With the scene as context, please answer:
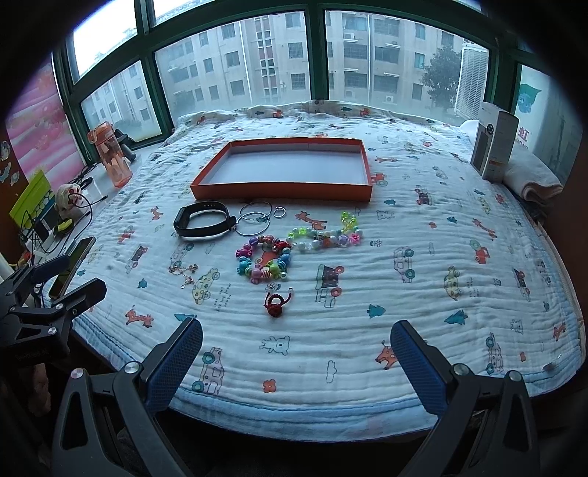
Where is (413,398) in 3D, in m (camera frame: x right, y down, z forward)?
(0.100, 0.122, 0.142)

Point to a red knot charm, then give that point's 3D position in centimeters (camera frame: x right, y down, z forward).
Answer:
[276, 305], at (-1.8, 5.0, 21.5)

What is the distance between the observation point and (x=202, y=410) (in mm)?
154

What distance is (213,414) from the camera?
0.153 m

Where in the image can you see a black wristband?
(204, 222)

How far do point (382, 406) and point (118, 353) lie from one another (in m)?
0.286

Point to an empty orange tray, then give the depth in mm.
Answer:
(279, 192), 335 mm

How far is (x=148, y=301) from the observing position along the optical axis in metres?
0.235

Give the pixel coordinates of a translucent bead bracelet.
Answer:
(325,235)

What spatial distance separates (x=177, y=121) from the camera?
0.662 metres

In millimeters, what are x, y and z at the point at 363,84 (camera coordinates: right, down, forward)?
(215, -534, 538)

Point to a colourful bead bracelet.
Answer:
(265, 261)

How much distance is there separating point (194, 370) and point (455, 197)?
459 millimetres

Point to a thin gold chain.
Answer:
[182,272]

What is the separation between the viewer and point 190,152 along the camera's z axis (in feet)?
1.740

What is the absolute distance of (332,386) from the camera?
0.536ft

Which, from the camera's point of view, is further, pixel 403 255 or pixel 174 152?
pixel 174 152

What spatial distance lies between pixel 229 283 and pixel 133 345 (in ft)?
0.462

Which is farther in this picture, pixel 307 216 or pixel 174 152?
pixel 174 152

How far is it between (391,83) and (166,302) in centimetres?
80.3

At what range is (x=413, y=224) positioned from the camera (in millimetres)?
285

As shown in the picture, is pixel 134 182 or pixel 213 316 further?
pixel 134 182

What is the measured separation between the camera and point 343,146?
434mm
